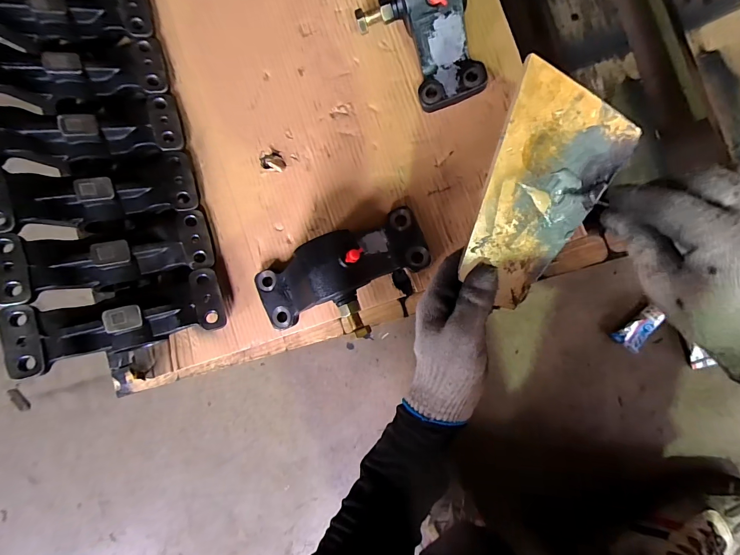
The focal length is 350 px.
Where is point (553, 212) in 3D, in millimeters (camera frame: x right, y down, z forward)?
(155, -55, 298)

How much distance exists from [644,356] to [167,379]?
0.696 meters

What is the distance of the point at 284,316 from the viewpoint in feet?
1.528

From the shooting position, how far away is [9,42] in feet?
1.444

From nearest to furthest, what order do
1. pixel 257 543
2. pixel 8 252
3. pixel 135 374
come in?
1. pixel 8 252
2. pixel 135 374
3. pixel 257 543

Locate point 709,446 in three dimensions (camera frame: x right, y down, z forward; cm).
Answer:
(47.8, 23.8, 49.4)

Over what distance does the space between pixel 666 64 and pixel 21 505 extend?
138.1 cm

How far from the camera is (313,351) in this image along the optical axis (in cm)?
60.2

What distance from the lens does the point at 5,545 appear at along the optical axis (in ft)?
2.430

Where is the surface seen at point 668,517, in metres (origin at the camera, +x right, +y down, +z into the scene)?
(0.389, 0.313, 0.458)

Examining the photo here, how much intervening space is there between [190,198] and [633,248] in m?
0.508

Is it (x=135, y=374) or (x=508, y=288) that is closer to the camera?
(x=508, y=288)

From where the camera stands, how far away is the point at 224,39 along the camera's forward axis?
48.4 centimetres

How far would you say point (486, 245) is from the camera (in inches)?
12.10

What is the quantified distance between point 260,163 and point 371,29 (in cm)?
22.5

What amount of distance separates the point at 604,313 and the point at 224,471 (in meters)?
0.686

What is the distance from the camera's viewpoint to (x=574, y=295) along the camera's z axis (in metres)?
0.530

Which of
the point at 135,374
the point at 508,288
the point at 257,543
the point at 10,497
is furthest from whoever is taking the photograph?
the point at 10,497

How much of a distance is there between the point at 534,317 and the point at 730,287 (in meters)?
0.334

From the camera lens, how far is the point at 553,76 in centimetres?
26.6

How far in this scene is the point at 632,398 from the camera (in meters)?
0.513

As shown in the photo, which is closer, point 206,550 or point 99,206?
point 99,206

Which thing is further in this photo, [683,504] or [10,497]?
[10,497]
